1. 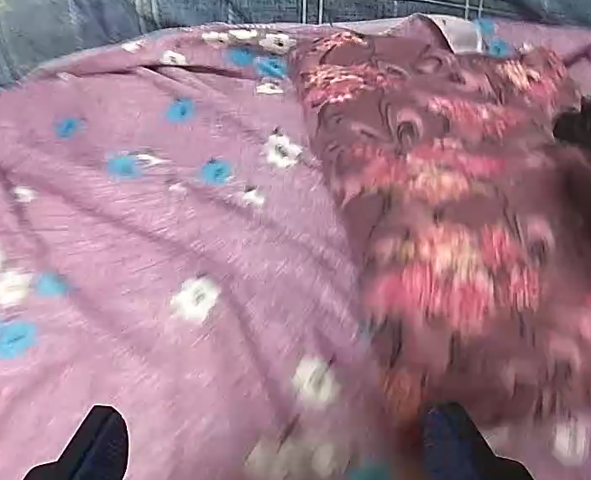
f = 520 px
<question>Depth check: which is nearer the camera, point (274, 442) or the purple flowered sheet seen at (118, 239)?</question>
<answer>point (274, 442)</answer>
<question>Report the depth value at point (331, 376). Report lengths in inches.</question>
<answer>8.8</answer>
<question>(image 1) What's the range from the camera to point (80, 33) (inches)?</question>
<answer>15.0</answer>
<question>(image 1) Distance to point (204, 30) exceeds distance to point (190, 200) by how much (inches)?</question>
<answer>4.1</answer>
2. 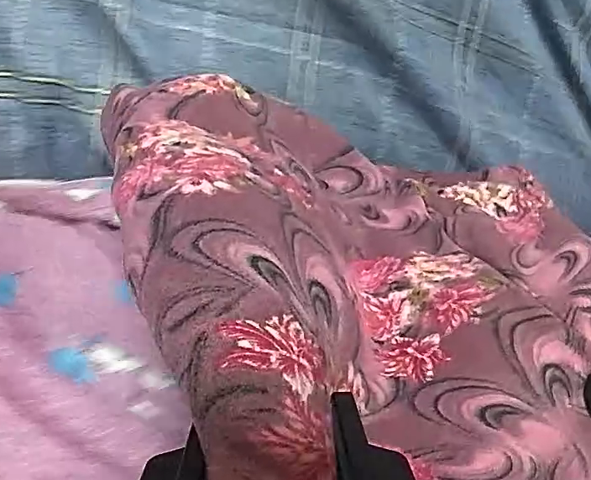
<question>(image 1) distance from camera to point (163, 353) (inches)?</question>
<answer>8.9</answer>
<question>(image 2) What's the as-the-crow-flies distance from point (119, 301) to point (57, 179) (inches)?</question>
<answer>4.1</answer>
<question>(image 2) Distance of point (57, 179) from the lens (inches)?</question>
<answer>12.8</answer>
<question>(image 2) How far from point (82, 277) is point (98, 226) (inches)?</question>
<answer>1.5</answer>
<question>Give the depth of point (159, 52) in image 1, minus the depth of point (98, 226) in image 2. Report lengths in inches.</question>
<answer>2.9</answer>
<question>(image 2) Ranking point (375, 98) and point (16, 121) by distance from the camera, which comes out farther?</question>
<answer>point (375, 98)</answer>
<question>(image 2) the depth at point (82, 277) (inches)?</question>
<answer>11.6</answer>
